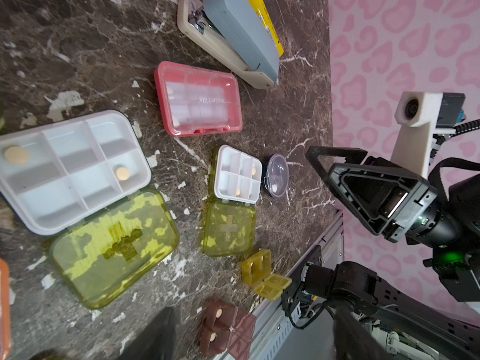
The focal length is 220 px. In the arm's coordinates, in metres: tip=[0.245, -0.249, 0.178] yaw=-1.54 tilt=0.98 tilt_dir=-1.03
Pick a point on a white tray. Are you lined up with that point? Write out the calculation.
White tray: at (64, 184)
Spot straight below the gripper: (105, 248)
Gap right in the picture ~ -0.030 m
Gap up in the picture ~ 0.054 m
Picture right, in the arm's axes = (cos(yaw), sin(yaw)) = (cos(-1.54), sin(-1.54)) = (0.031, -1.000)
Picture up, in the arm's axes = (-sin(yaw), cos(yaw)) = (1.000, 0.031)
Move = gap right * picture right + gap up * picture up = -0.030 * (0.031, -1.000) + 0.054 * (1.000, 0.031) = (0.053, 0.032) m
Target = tip + move = (0.245, -0.249) + (0.053, 0.032) = (0.298, -0.217) m
Distance to move = sqrt(0.053**2 + 0.032**2) = 0.062 m
Lined up (within 0.02 m)? 0.062 >= 0.02, so no
